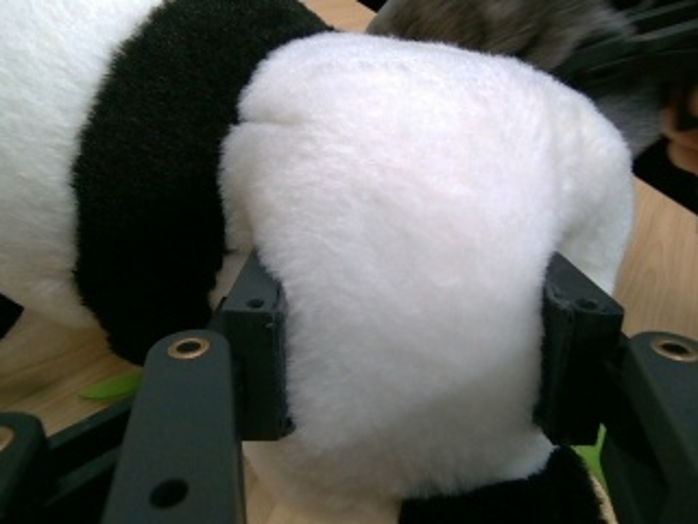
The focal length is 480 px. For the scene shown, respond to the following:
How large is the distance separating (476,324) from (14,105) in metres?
0.113

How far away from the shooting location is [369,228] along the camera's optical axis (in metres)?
0.079

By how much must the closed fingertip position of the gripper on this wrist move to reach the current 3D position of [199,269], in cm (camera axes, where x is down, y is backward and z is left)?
(0.0, -0.1, 4.6)

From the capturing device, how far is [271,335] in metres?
0.075

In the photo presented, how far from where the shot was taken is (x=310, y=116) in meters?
0.083

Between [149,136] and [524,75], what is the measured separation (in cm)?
8.5

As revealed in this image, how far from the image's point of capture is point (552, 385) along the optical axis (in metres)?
0.078

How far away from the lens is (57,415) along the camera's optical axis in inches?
6.73

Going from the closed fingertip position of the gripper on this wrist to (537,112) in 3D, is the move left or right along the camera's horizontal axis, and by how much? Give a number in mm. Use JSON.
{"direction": "right", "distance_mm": 24}

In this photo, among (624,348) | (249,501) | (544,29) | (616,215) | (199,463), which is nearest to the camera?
(199,463)

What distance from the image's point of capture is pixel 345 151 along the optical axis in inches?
3.16

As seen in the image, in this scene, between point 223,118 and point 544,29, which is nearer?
point 223,118

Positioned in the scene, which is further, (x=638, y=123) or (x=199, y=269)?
(x=638, y=123)

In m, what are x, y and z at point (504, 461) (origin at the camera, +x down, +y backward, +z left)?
(0.037, -0.086, -0.029)

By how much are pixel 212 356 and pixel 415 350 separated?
0.107 feet

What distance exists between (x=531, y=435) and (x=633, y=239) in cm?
37.4

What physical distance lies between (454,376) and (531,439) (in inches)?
0.85

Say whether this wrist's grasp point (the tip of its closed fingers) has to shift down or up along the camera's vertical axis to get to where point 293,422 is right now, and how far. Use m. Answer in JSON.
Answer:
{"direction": "down", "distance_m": 0.026}

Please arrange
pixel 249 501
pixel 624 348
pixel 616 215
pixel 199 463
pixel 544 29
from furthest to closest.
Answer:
1. pixel 544 29
2. pixel 249 501
3. pixel 616 215
4. pixel 624 348
5. pixel 199 463

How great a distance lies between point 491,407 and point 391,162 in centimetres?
4.5

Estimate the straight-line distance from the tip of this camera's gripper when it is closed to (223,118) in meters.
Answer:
0.055

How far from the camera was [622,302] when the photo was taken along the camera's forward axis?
1.078ft

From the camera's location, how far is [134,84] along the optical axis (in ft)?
0.370

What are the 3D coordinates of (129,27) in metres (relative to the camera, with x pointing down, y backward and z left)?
(-0.056, -0.112, 0.052)

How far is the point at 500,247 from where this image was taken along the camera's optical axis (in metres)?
0.079

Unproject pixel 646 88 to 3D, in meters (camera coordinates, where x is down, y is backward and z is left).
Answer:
(-0.079, -0.214, -0.136)

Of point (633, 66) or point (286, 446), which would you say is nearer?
point (286, 446)
